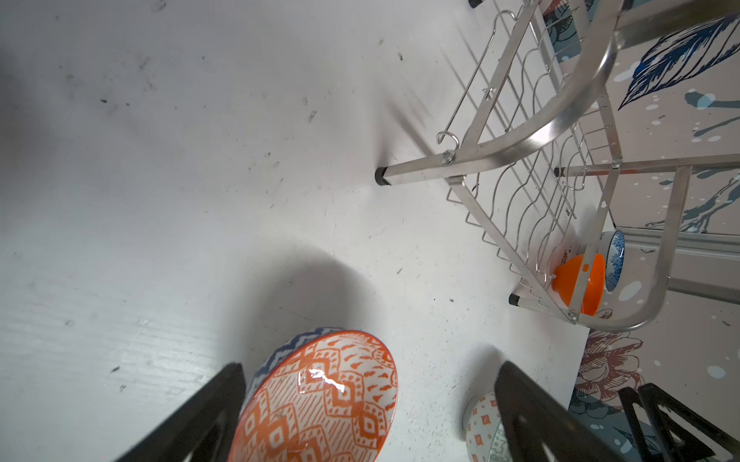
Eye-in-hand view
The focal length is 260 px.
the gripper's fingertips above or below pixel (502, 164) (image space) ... below
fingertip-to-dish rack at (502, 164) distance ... 127 mm
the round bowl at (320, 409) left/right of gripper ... left
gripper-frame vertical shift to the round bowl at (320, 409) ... 124 mm down
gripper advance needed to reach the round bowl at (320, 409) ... 61 mm
